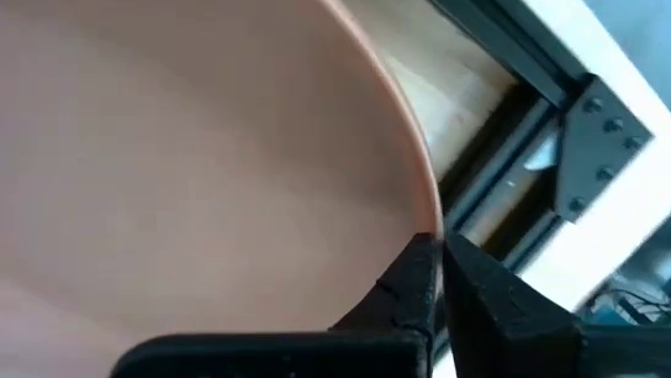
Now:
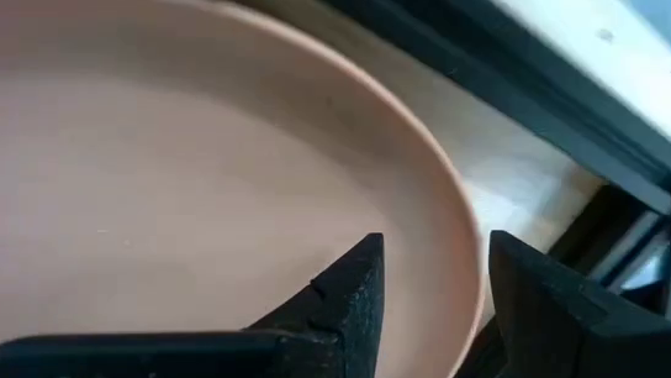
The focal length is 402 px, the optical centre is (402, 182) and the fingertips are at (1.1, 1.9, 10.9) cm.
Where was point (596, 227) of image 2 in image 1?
[505, 116]
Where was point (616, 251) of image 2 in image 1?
[518, 132]
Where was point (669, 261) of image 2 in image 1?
[559, 147]
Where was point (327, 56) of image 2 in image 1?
out of view
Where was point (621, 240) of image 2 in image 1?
[521, 122]
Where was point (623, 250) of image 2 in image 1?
[523, 132]
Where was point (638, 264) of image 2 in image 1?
[536, 146]
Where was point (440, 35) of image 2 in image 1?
out of view
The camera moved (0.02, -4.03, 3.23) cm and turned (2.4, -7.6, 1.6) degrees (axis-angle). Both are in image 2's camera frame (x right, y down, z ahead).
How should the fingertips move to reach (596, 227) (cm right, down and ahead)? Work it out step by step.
Match in image 1: (505, 116)
Lens distortion: small
Without the rotation = (505, 116) rotated by (-2.4, 7.6, -1.6) degrees = (562, 127)
Parallax in y = 127 − 227 = -100 px
Pixels from centre = 127 − 182 = -55 px
Depth = (focal length × move down − pixels from centre × move ahead) / parallax = (402 × (-4.03) − (-55) × 3.23) / (-100) = (-1620.06 − (-177.65)) / (-100) = -1442.41 / (-100) = 14.4 cm
Right of the camera = (x − centre x) × depth / focal length = (596 − 402) × 14.4 / 402 = 6.9 cm
Down from the camera = (y − centre y) × depth / focal length = (227 − 182) × 14.4 / 402 = 1.6 cm
Offset = (right, down, depth) − fingertips = (6.9, 1.6, 14.4) − (1.1, 1.9, 10.9) = (5.8, -0.3, 3.5) cm
Would the fingertips close on that exact spot? no
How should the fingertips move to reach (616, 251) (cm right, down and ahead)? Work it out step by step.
Match in image 1: (518, 132)
Lens distortion: small
Without the rotation = (518, 132) rotated by (-2.4, 7.6, -1.6) degrees = (576, 143)
Parallax in y = 143 − 251 = -108 px
Pixels from centre = 143 − 182 = -39 px
Depth = (focal length × move down − pixels from centre × move ahead) / parallax = (402 × (-4.03) − (-39) × 3.23) / (-108) = (-1620.06 − (-125.97)) / (-108) = -1494.09 / (-108) = 13.8 cm
Right of the camera = (x − centre x) × depth / focal length = (616 − 402) × 13.8 / 402 = 7.3 cm
Down from the camera = (y − centre y) × depth / focal length = (251 − 182) × 13.8 / 402 = 2.4 cm
Offset = (right, down, depth) − fingertips = (7.3, 2.4, 13.8) − (1.1, 1.9, 10.9) = (6.2, 0.5, 2.9) cm
Would the fingertips close on that exact spot? no
